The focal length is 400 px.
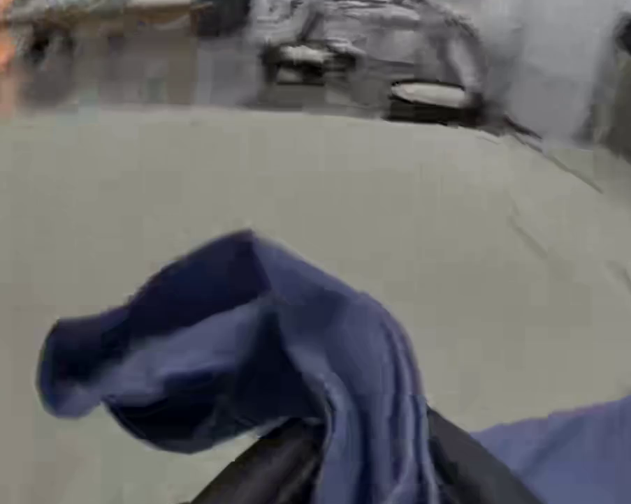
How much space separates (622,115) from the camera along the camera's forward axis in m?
0.91

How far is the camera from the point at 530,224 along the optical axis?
540mm

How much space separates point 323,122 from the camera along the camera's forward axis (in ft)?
3.28

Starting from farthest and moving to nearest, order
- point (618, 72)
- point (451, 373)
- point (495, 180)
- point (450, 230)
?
point (618, 72), point (495, 180), point (450, 230), point (451, 373)

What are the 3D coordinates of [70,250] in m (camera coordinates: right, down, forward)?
(-0.318, 0.005, 0.458)

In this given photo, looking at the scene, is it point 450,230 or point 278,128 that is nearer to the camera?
point 450,230

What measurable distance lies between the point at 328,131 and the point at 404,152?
0.21m

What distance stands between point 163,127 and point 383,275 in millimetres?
773

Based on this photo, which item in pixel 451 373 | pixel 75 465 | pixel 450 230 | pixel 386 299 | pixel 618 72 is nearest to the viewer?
pixel 75 465

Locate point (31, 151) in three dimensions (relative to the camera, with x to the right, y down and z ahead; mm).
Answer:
(-701, -223, 800)

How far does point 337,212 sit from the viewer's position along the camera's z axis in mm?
557

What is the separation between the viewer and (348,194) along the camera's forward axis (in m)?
0.61

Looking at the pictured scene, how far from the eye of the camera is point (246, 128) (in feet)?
3.07

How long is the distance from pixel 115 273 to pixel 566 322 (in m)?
0.49

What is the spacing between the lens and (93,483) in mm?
221

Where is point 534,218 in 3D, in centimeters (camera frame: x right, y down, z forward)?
(34.3, -4.8, 55.9)

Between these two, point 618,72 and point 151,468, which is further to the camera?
point 618,72

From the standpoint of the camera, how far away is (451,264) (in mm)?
451

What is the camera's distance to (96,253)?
458 mm

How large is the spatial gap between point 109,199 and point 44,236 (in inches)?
5.11

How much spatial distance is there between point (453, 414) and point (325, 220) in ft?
1.05

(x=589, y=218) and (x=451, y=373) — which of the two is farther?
(x=589, y=218)

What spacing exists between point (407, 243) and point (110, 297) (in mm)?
353
